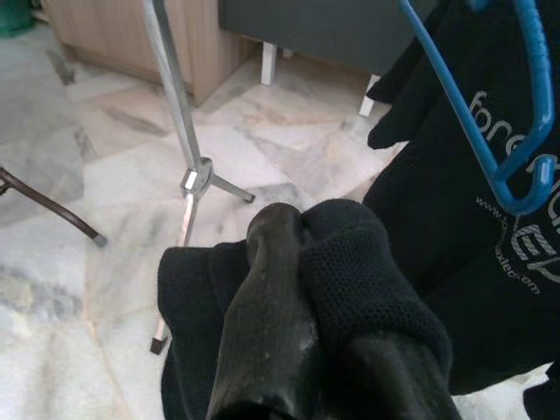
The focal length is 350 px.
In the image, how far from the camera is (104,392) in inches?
25.57

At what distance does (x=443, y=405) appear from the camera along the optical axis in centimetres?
6.2

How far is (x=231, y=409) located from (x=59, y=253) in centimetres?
90.7

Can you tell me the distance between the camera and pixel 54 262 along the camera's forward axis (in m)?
0.795

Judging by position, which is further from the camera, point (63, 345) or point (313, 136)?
point (313, 136)

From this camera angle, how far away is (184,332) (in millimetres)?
109

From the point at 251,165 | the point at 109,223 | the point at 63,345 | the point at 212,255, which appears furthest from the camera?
the point at 251,165

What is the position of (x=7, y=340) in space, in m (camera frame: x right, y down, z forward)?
(-0.546, 0.260, 0.683)

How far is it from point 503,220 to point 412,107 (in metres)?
0.172

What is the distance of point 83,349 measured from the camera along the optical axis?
690mm

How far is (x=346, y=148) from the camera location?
1153 millimetres

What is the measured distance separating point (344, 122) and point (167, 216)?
69.4 cm

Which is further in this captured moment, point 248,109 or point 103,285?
point 248,109

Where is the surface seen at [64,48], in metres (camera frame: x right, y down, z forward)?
(-0.773, -0.571, 1.221)

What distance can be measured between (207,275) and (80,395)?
0.717 meters

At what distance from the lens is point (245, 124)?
116.4 cm

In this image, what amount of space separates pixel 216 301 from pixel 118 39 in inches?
49.26

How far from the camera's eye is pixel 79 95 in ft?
3.772

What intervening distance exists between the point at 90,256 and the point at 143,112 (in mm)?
536

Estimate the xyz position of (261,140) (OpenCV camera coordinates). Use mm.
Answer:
(-69, -223, 1125)

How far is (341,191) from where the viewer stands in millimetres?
1036

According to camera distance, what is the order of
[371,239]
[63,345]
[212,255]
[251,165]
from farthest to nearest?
[251,165] → [63,345] → [212,255] → [371,239]
